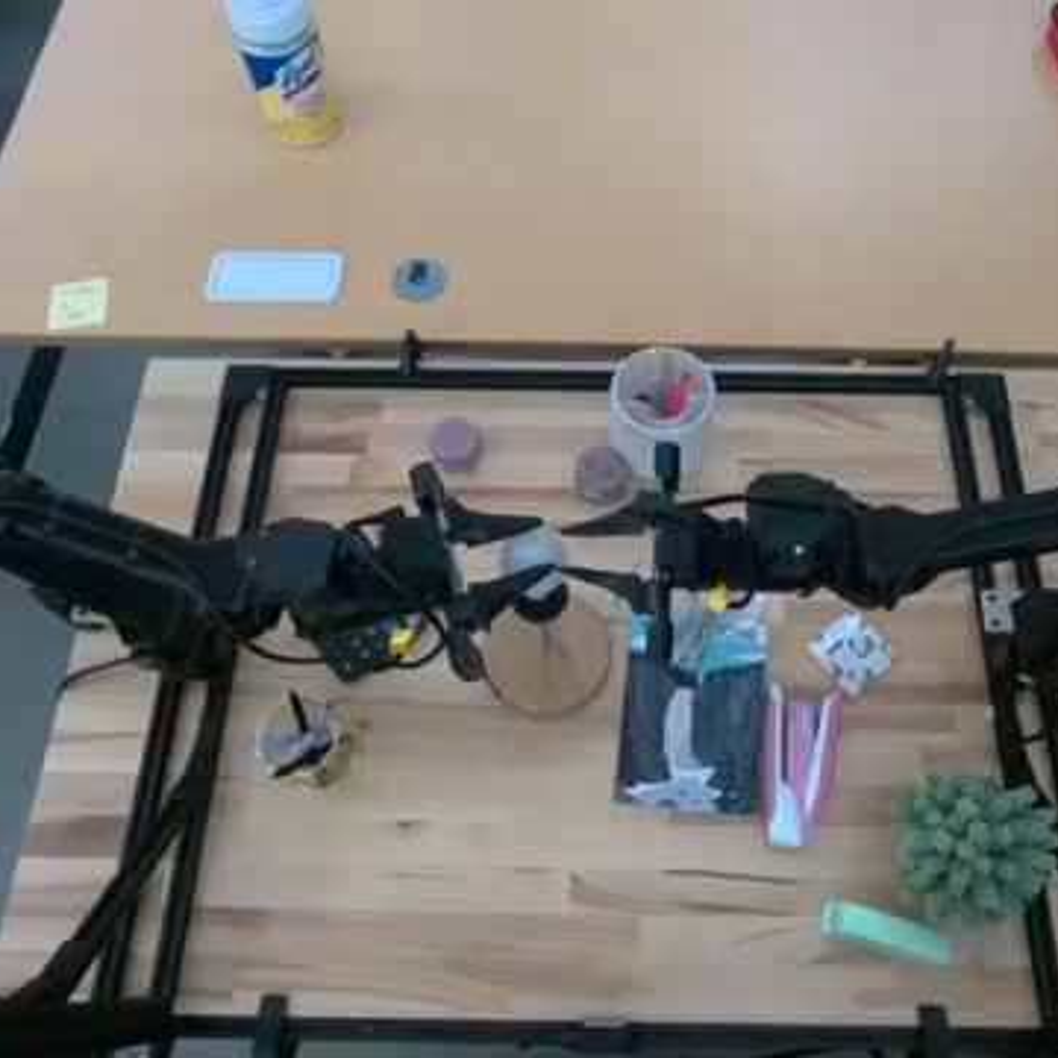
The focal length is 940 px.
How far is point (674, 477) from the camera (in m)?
0.765
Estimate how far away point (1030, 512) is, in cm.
69.7
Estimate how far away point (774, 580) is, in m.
0.753
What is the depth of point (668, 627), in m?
0.743
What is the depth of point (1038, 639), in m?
0.895
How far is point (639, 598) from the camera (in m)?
0.762
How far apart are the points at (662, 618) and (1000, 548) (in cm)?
26.1
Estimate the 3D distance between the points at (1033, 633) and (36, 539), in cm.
87.2
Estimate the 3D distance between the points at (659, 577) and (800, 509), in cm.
13.8
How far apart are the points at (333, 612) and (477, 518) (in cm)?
13.7
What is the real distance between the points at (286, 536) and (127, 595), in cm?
29.5
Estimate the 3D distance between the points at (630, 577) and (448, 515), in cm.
16.0
